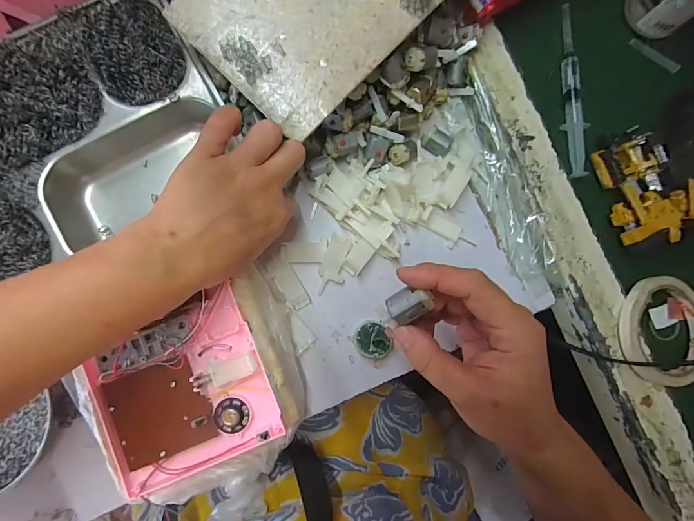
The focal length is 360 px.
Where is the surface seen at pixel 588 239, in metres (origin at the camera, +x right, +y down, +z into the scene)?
(0.228, -0.020, 0.349)

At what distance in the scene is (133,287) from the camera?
0.689 feet

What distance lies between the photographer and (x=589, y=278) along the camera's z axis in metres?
0.35

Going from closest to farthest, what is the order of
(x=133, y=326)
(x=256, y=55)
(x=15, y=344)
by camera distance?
(x=15, y=344), (x=133, y=326), (x=256, y=55)

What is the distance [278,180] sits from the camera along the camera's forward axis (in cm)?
25.4

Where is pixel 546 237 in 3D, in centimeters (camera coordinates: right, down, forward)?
(18.7, -2.1, 34.4)

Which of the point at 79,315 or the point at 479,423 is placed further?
the point at 479,423

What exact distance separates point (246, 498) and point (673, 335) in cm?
42.4

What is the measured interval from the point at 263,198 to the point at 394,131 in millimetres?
148

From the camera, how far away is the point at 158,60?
1.005ft

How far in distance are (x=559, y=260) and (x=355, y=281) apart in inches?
7.60

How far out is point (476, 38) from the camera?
1.093 ft

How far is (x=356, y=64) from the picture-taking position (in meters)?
0.28

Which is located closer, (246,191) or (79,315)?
(79,315)

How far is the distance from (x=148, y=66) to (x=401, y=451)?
1.510ft

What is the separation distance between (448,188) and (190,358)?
27.3 cm

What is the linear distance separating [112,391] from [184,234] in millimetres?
157

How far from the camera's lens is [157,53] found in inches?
12.07

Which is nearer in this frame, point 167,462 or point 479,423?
point 479,423

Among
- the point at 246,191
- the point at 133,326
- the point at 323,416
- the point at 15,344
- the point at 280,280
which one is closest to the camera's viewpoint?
the point at 15,344

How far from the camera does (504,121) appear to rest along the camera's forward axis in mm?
350

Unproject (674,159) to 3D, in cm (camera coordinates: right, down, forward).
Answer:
(31.8, -9.8, 36.1)

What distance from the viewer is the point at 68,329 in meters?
0.19
